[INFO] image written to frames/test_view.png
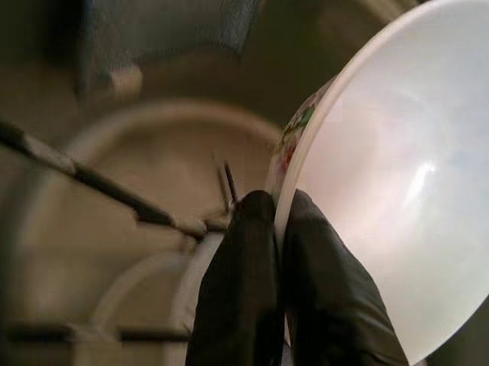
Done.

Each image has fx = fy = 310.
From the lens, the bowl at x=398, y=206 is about 153 millimeters away.
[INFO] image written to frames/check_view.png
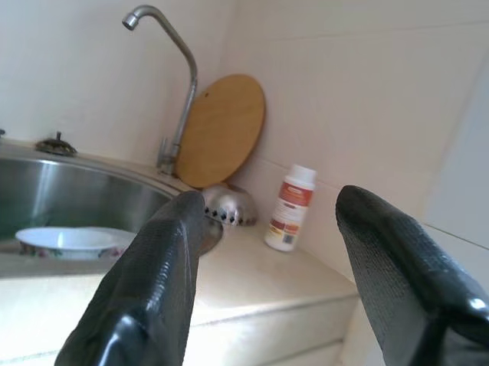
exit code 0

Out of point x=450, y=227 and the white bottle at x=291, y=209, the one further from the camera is the white bottle at x=291, y=209.
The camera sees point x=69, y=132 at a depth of 654 millimeters.
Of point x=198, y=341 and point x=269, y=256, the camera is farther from point x=269, y=256.
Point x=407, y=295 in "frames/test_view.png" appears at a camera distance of 151 millimeters.
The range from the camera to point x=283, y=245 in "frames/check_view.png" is 472 millimeters.
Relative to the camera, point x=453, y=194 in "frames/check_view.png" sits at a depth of 363 millimeters.
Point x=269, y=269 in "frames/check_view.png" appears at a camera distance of 399 millimeters.
